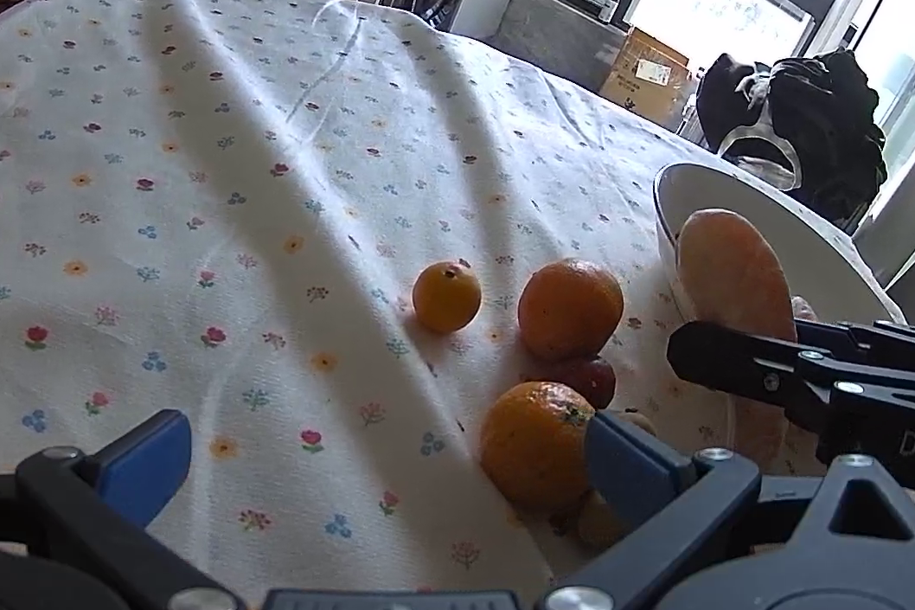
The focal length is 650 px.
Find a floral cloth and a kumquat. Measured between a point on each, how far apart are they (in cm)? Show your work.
Floral cloth: at (96, 207), depth: about 21.9 cm
Kumquat: at (446, 295), depth: about 22.7 cm
Difference across the image: about 13.2 cm
Depth difference = 22.7 - 21.9 = 0.8 cm
Distance = sqrt(difference across the image^2 + depth difference^2) = sqrt(13.2^2 + 0.8^2) = 13.2 cm
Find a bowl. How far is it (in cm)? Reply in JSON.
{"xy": [771, 215], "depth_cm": 37.2}
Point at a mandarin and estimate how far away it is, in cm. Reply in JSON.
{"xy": [533, 453], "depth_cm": 17.7}
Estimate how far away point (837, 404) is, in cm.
12.3
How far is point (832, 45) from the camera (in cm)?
206.1
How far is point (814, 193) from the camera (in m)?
1.043
